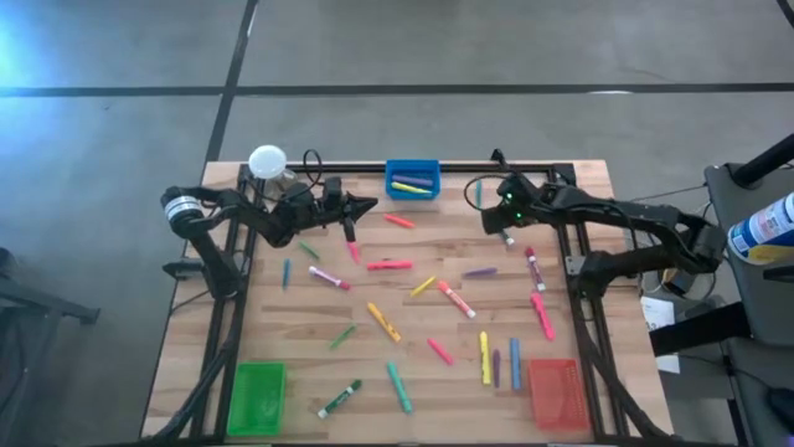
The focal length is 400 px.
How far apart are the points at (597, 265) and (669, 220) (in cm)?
23.8
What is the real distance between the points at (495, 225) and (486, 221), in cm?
2.3
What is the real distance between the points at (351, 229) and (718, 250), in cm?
68.9
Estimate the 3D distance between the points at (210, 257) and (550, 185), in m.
0.745
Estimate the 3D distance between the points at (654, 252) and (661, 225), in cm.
12.1
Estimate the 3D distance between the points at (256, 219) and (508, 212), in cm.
59.1
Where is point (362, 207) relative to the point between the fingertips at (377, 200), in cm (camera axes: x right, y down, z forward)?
-3.6, 1.9, -1.5
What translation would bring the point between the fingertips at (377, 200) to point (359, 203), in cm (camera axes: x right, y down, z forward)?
-4.5, 0.7, -2.2
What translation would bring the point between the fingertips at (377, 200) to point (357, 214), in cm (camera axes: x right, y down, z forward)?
-4.9, 3.4, -1.1
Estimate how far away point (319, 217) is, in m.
0.944
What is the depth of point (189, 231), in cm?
70.4
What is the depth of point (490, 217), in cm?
95.0
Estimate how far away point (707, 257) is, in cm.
66.1
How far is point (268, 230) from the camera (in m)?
0.887
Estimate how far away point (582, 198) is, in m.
0.783
